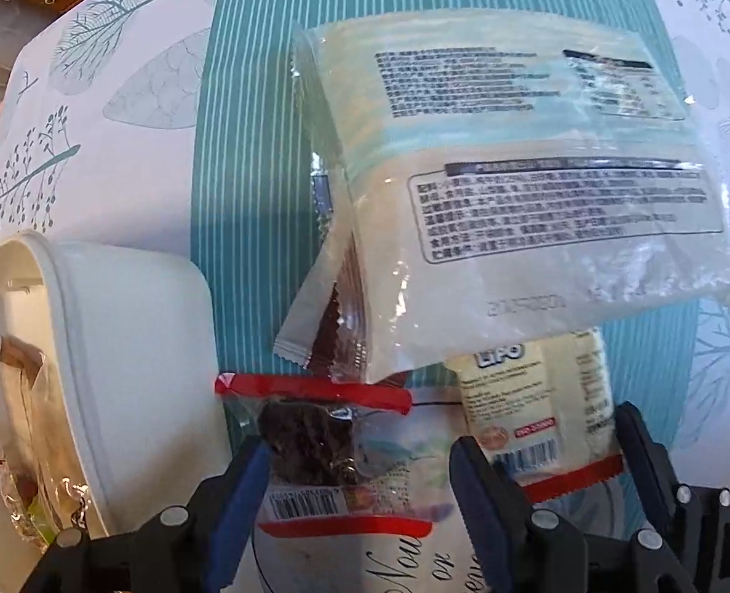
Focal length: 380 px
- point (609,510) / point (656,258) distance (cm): 12
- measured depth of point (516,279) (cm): 9
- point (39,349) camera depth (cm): 17
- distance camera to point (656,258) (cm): 8
